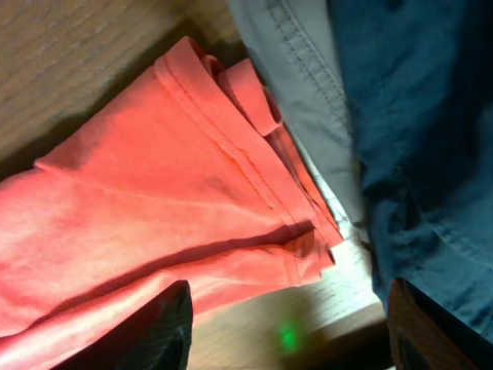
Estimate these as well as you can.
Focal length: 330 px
(1) Imagine arms parked at each side of the frame. Which arm, left or right, would need to stretch more to reach the blue garment at (x=476, y=143)? Format: JSON
Solution: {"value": "left"}
(2) Which vertical edge of the frame is not the closest one to the blue garment at (x=476, y=143), left or right? Format: JSON
Solution: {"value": "left"}
